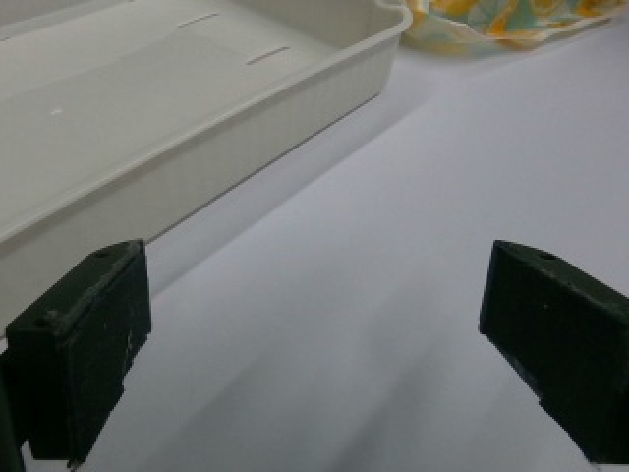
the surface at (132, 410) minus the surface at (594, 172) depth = -9.4 cm
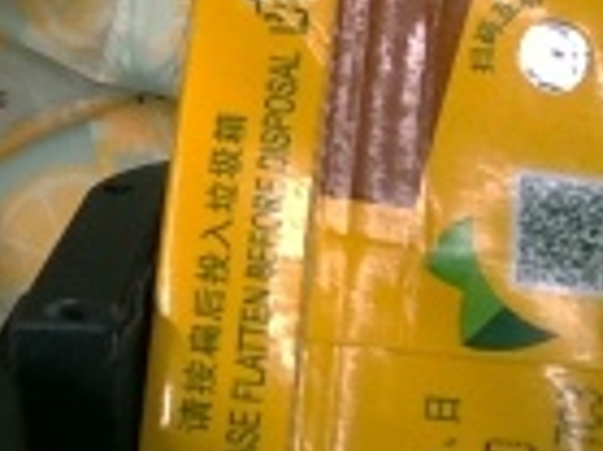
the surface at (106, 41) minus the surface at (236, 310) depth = 8.5 cm
